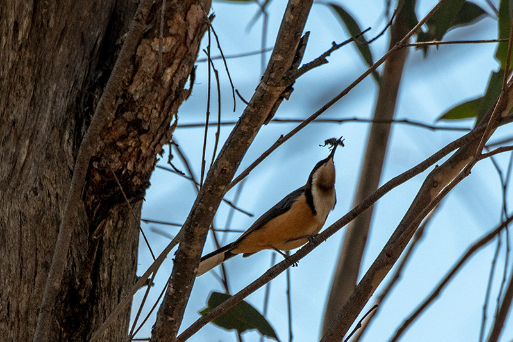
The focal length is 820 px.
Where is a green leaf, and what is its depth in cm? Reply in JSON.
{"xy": [239, 316], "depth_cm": 54.9}
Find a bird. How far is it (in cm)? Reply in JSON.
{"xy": [286, 217], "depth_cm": 67.0}
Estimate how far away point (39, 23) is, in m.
0.50
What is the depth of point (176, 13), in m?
0.51
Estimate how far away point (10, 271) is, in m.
0.48
